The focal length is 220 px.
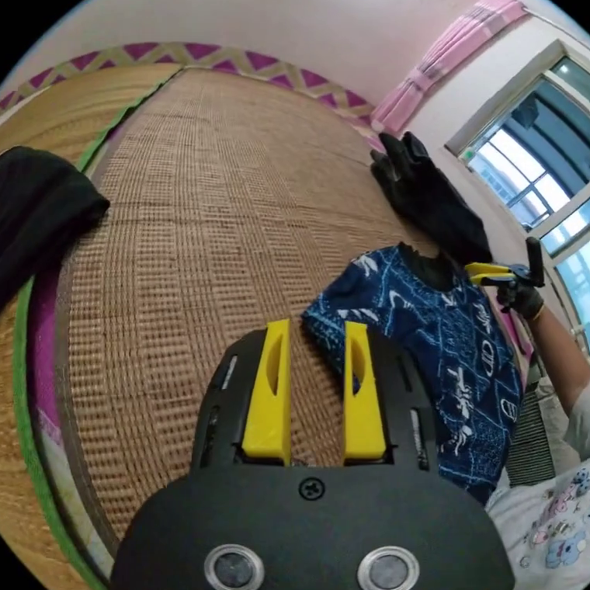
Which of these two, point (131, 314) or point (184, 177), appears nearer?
point (131, 314)

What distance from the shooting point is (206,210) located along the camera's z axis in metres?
0.24

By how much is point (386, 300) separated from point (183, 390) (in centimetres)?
24.3

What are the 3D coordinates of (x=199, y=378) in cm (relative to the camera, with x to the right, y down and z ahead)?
(-7.3, 6.0, 14.8)

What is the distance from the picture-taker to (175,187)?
0.24m

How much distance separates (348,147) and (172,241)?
735mm

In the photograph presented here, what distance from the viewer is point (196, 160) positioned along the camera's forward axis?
28.5cm

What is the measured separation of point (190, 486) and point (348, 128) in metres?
1.32

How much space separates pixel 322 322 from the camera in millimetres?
198

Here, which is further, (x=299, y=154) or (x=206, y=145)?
(x=299, y=154)

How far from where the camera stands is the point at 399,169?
434 mm

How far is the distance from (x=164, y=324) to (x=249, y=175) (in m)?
0.26

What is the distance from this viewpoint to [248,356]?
0.310 ft

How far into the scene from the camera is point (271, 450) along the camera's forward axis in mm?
57

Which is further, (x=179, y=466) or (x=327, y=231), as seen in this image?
(x=327, y=231)

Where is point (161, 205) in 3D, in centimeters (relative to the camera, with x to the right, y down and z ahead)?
(-15.3, -10.4, 21.6)

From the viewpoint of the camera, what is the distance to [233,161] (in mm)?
321

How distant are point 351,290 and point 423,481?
0.22 meters

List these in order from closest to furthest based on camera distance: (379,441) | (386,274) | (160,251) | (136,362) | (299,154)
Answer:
(379,441) → (136,362) → (160,251) → (386,274) → (299,154)

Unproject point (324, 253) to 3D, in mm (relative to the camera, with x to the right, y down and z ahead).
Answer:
(38, -55, 282)

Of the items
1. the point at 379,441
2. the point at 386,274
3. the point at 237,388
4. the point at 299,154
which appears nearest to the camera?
the point at 379,441

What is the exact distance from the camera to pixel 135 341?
14.1cm

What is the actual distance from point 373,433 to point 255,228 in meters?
0.24
